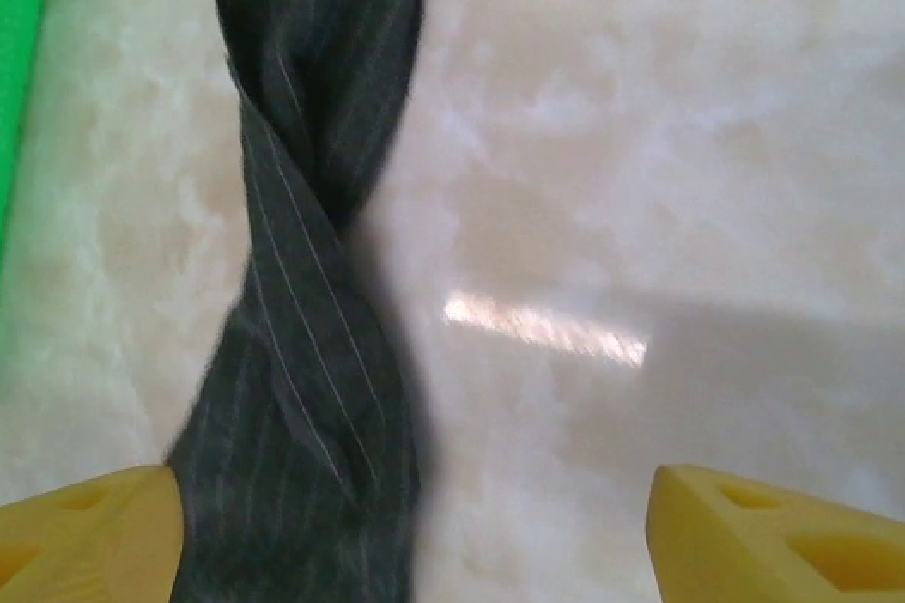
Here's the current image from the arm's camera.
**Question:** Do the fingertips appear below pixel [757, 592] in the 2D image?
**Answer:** No.

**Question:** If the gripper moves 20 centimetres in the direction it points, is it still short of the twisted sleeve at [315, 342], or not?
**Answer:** No.

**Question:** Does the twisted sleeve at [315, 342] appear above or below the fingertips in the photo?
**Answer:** Above.

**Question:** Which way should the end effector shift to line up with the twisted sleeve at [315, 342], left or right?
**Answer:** Left!

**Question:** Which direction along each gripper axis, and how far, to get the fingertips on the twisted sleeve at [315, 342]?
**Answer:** Left 3.2 centimetres / down 5.5 centimetres / forward 12.0 centimetres.

